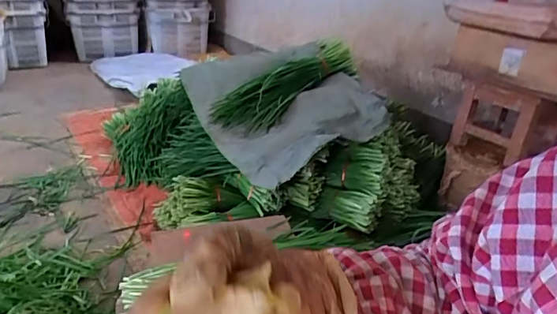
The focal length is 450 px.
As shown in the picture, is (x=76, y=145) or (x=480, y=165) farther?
(x=76, y=145)

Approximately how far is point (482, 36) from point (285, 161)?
0.69 m

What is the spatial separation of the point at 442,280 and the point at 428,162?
1.30 m

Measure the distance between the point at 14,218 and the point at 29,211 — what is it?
4.2 centimetres

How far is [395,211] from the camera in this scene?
127.0cm

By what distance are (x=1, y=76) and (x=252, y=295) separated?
2526 millimetres

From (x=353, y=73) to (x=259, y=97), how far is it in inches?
14.15

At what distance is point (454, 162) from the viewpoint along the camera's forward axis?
4.400 ft

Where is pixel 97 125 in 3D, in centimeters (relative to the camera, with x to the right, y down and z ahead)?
(-73.0, -12.9, 180.2)

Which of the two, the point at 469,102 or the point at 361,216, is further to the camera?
the point at 469,102

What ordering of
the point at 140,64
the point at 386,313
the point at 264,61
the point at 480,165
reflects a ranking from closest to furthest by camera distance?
1. the point at 386,313
2. the point at 480,165
3. the point at 264,61
4. the point at 140,64

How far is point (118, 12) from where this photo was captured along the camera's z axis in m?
2.51

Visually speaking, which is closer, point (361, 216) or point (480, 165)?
point (361, 216)

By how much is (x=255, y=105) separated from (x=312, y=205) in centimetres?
33.9

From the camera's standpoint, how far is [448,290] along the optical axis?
1.032ft

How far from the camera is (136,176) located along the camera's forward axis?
1523 mm

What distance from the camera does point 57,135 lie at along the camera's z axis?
1.76m

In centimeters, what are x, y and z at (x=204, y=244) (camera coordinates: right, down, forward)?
(-2.9, 3.4, 17.5)

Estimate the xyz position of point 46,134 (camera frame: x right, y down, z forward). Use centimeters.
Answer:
(-91.6, -8.9, 176.8)

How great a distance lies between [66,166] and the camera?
157.0cm

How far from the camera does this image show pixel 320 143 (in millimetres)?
1165

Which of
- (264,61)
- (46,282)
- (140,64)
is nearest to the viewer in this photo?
(46,282)

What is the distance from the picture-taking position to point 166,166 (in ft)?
4.41
